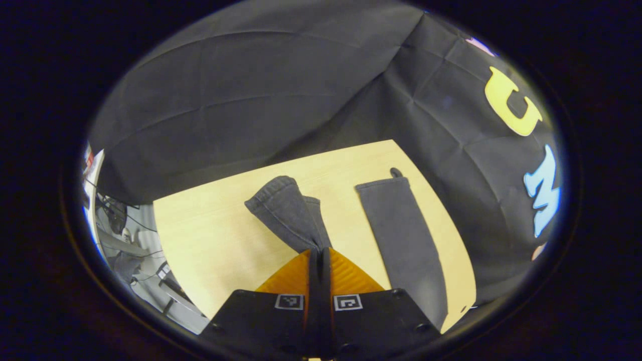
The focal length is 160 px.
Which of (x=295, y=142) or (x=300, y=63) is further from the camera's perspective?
(x=295, y=142)

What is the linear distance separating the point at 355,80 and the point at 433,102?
1.609ft

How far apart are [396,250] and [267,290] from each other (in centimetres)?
38.2

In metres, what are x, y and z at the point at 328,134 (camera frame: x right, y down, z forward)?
(0.057, -0.398, 1.104)

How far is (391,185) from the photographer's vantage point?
0.462m

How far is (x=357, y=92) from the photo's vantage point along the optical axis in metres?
0.875

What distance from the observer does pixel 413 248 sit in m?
0.363

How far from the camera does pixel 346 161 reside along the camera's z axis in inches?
17.95

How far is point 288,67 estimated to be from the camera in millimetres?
548

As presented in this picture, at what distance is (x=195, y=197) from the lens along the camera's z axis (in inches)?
10.32

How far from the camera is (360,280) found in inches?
3.22

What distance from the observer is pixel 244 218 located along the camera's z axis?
0.282 m

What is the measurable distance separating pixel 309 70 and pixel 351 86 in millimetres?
323

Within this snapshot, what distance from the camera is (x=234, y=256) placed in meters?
0.237

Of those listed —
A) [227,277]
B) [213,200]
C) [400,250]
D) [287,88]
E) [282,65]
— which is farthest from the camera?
[287,88]

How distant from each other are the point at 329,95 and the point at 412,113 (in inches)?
19.55

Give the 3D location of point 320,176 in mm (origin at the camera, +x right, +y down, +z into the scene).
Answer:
(-2, -16, 395)

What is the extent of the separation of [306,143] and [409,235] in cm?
90.5

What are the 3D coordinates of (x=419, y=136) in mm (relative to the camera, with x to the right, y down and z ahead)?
(526, -279, 703)

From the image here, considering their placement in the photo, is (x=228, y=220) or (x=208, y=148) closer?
(x=228, y=220)

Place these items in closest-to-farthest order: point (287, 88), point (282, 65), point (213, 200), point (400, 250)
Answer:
point (213, 200) → point (400, 250) → point (282, 65) → point (287, 88)

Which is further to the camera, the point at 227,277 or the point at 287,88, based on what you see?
the point at 287,88

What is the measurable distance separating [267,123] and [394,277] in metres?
0.921
